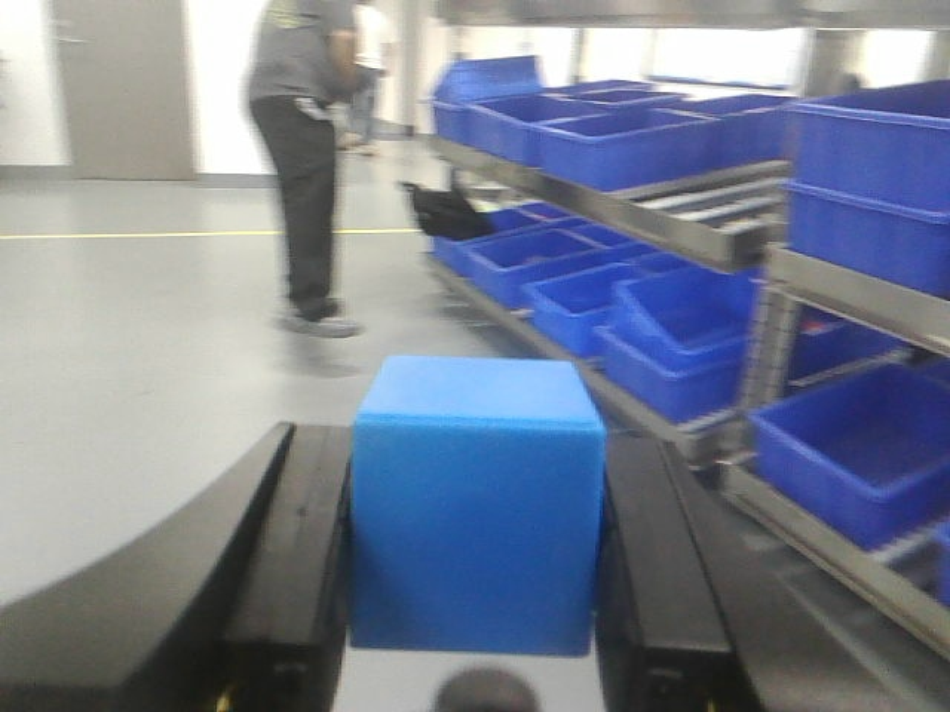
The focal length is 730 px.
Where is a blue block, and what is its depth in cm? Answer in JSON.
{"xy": [480, 451], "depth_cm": 9.6}
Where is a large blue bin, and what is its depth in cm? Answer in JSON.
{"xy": [855, 445], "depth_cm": 173.1}
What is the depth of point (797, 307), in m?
1.655
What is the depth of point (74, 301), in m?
2.920
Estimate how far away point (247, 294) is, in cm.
315.4
